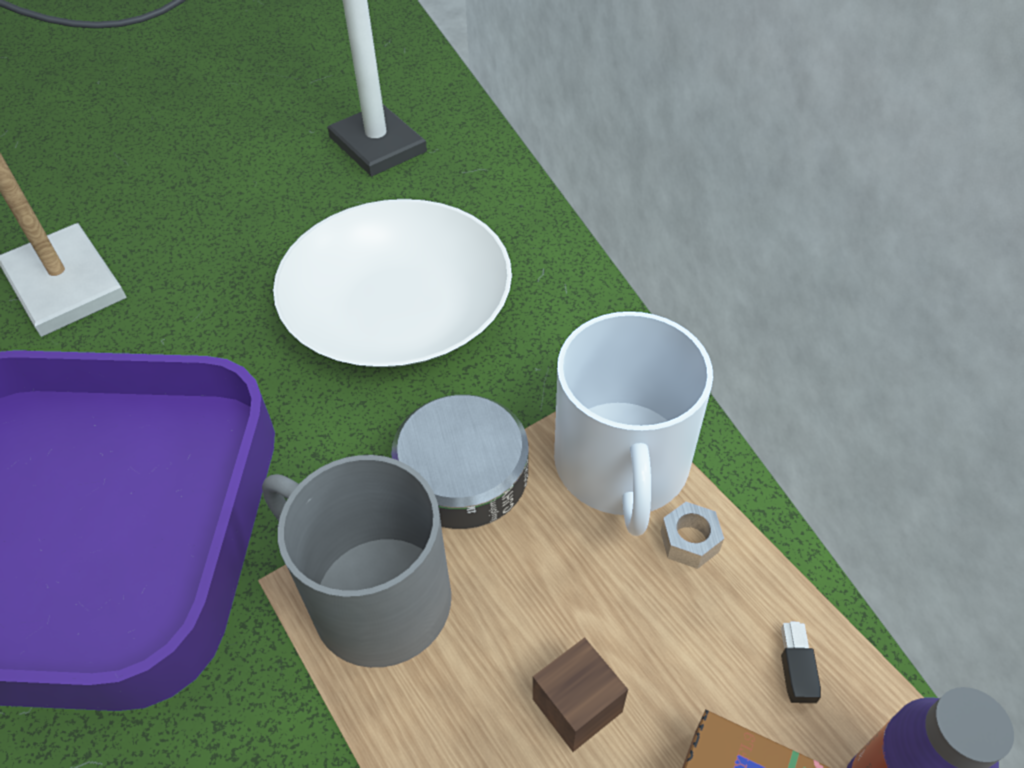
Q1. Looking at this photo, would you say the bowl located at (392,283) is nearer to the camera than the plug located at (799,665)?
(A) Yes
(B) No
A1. B

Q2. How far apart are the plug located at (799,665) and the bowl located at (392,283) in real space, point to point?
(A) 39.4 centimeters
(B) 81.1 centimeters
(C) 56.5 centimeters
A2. A

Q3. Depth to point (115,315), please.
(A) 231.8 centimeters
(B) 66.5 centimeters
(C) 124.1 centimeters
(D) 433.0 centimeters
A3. B

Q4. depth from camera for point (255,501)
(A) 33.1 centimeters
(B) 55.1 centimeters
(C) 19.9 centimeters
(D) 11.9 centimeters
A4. B

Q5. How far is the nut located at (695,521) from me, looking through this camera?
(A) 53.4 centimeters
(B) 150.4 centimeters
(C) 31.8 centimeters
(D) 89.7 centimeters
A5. A

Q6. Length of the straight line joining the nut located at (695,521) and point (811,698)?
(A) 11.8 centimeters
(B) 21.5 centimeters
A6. A

